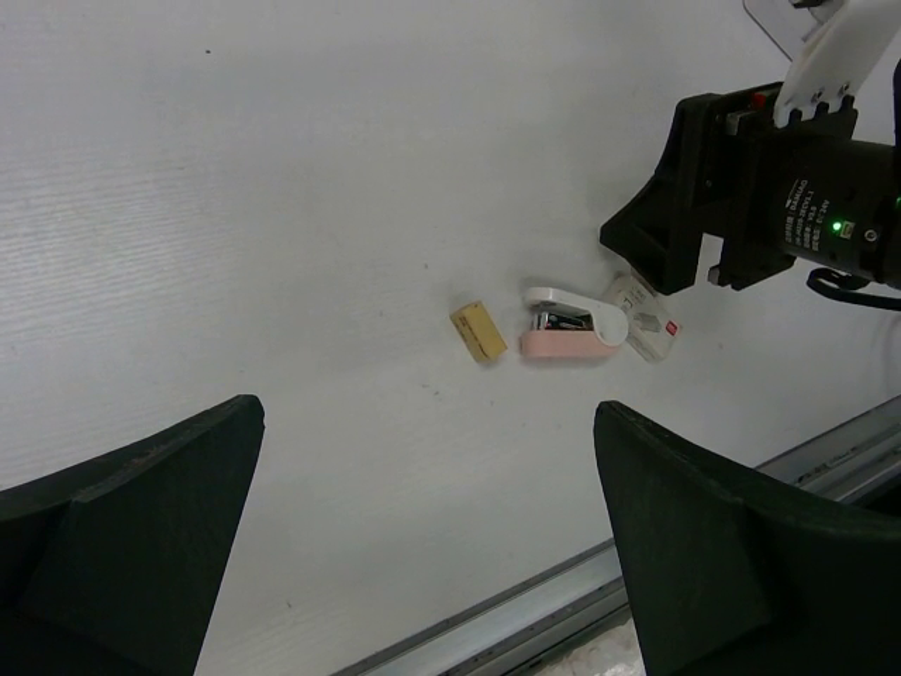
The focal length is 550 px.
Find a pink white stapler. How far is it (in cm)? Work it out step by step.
Location: (573, 327)
Edges: (534, 322), (628, 329)
Size in pixels = sqrt((628 - 534)^2 + (329 - 322)^2) = 94 px
True size ≈ 5.8 cm
Distance = focal length * true size / size in pixels = 550 * 5.8 / 94 = 33.9 cm
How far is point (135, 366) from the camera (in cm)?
25.6
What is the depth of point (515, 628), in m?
0.320
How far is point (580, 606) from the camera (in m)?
0.339
